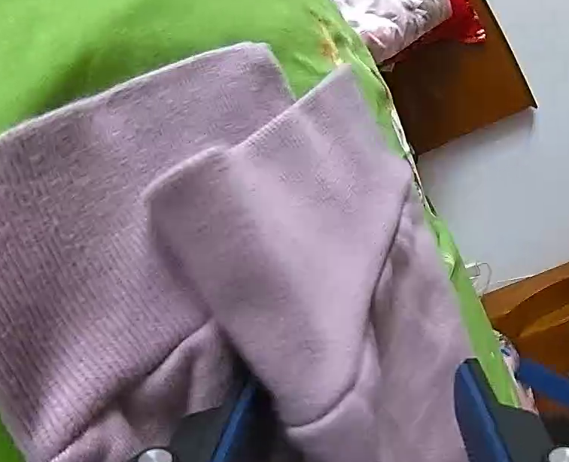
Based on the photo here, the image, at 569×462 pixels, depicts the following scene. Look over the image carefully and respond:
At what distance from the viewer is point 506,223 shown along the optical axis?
63.36 inches

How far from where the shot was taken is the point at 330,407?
0.332ft

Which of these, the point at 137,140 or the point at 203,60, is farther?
the point at 203,60

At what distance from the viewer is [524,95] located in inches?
55.28

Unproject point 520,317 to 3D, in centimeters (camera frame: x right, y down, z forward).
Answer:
(87.2, 32.2, 155.3)

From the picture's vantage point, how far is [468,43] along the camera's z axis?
1.406 meters

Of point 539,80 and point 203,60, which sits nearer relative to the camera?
point 203,60

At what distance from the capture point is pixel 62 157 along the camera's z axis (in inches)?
3.80

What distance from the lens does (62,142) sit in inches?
3.81

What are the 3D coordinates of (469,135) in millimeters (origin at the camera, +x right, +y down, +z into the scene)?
(652, -353, 1553)

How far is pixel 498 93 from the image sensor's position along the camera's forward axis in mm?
1433

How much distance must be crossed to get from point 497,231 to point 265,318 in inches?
67.86

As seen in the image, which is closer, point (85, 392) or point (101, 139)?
point (85, 392)

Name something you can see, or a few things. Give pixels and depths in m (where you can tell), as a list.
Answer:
- wooden headboard [439,64]: 1.464 m
- ribbed cuff [63,259]: 0.092 m
- pants [334,290]

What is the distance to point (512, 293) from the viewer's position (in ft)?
5.318

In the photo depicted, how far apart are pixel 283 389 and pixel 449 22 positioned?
1470 millimetres

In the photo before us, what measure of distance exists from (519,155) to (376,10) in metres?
0.858

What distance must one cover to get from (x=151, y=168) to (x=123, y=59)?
0.046 metres
